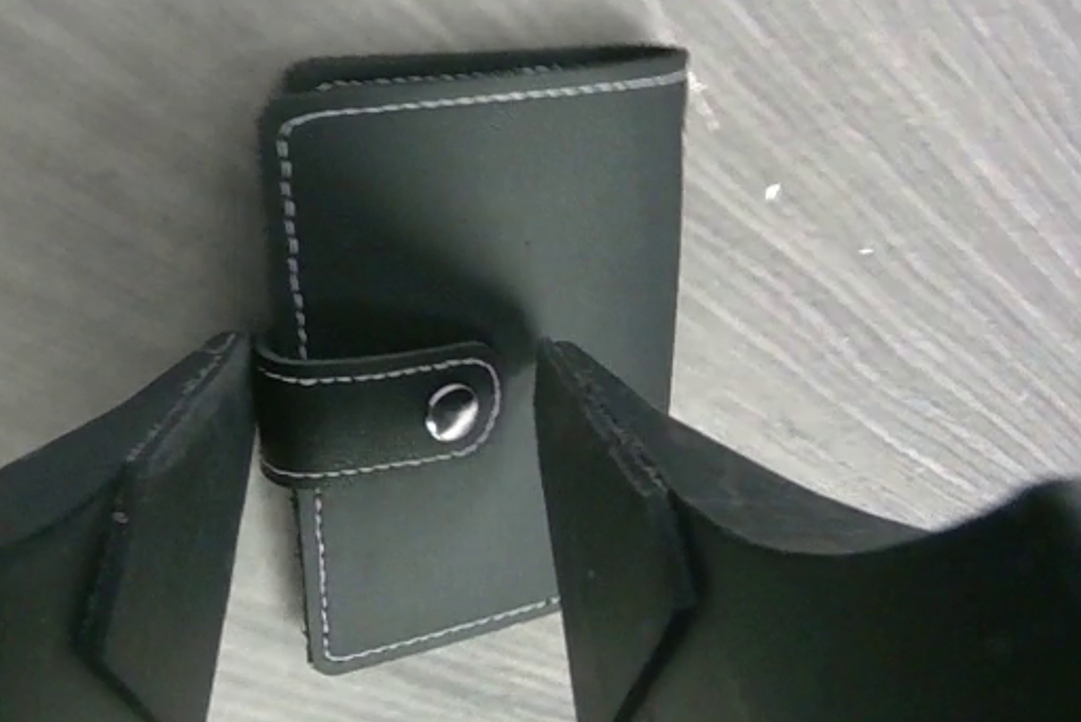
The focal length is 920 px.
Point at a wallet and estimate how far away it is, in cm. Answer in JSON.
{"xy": [470, 172], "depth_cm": 14.2}
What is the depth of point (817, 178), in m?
0.20
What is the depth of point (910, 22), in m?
0.20
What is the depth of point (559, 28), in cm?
16.3
